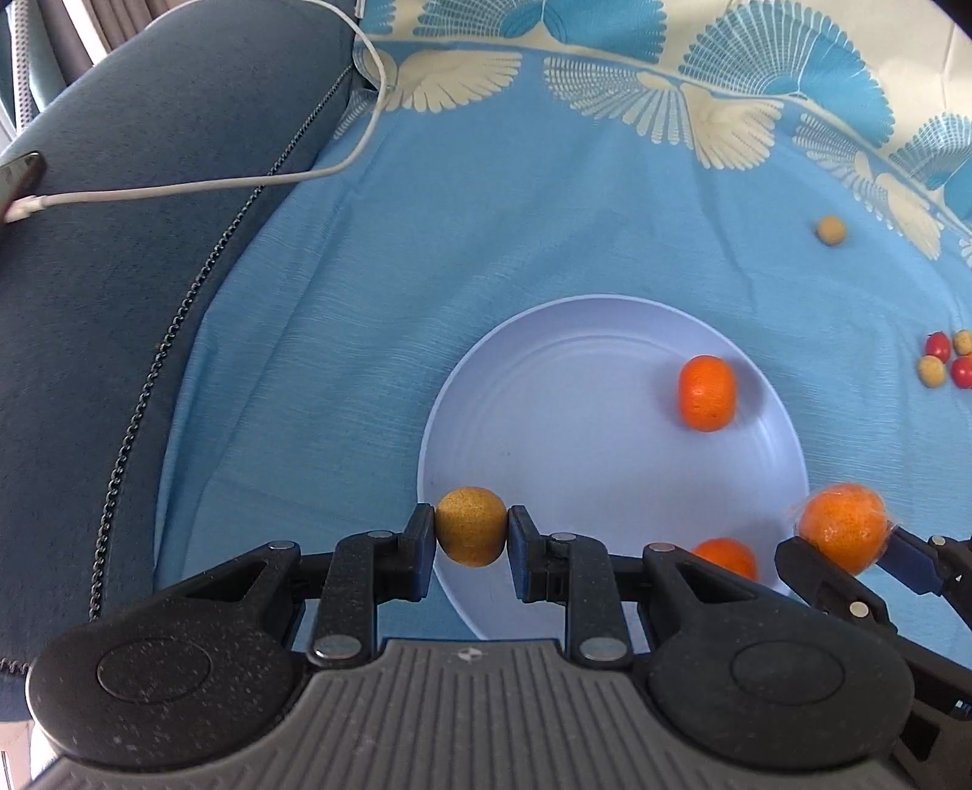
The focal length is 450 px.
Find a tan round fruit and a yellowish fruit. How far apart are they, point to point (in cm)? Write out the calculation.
Tan round fruit: pixel (831, 231), depth ≈ 27.5 cm
Yellowish fruit: pixel (471, 516), depth ≈ 12.7 cm
Gap in the image plane ≈ 35.7 cm
Depth gap = 27.5 - 12.7 = 14.8 cm
Straight-line distance = √(gap in the image plane² + depth gap²) = √(35.7² + 14.8²) = 38.6 cm
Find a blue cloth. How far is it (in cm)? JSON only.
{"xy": [477, 212], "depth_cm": 28.6}
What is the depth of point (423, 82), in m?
0.366
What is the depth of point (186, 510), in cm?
20.7
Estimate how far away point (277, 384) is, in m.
0.236
